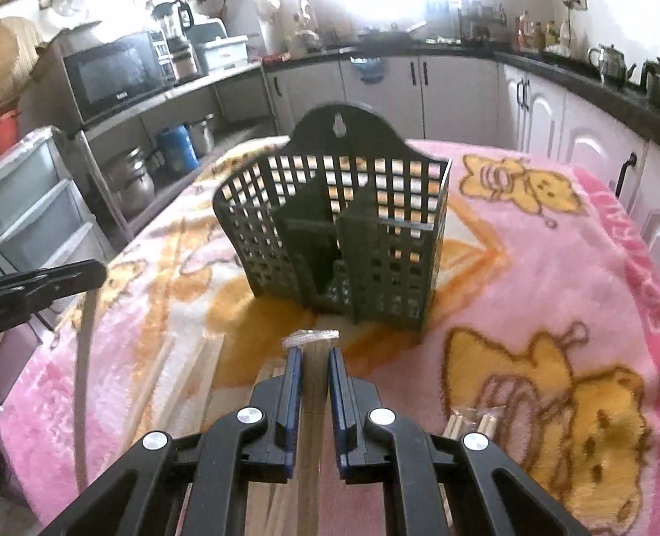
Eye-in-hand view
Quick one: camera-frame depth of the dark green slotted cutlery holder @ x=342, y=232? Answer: 201 mm
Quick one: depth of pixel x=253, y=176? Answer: 268 mm
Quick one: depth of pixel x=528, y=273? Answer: 266 mm
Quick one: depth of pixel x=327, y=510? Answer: 149 mm
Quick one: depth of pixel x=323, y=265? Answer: 275 mm
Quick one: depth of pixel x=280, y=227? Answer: 222 mm
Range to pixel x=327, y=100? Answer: 1530 mm
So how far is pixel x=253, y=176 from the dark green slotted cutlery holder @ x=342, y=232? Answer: 120 mm
